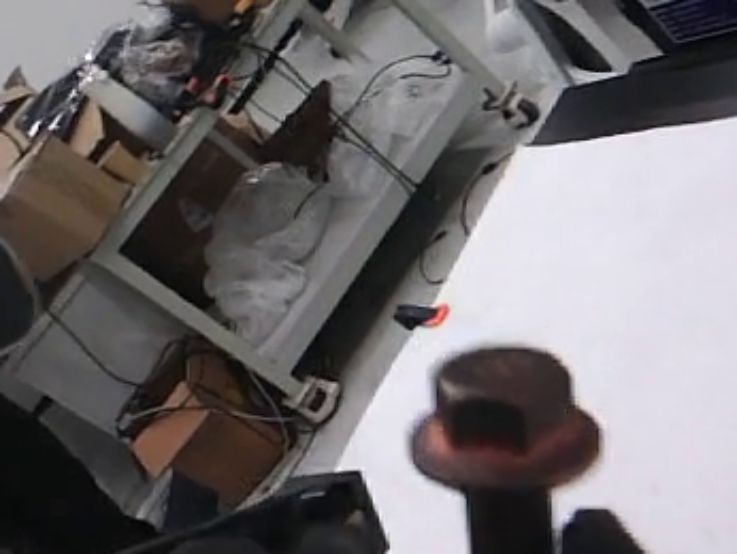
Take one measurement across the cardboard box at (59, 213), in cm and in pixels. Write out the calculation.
Real size ≈ 18.1 cm
Opposite edges: (12, 173), (94, 243)
Size in the image = √((94 - 12)² + (243 - 173)²) = 108 px
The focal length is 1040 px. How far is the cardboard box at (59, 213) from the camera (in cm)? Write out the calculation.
Distance = focal length · real size / size in the image = 1040 · 18.1 / 108 = 174.3 cm
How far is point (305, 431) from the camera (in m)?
2.053
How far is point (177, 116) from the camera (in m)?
2.023
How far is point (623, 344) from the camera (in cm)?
54.7
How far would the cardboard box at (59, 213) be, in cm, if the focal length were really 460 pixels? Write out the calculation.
Distance = focal length · real size / size in the image = 460 · 18.1 / 108 = 77.1 cm
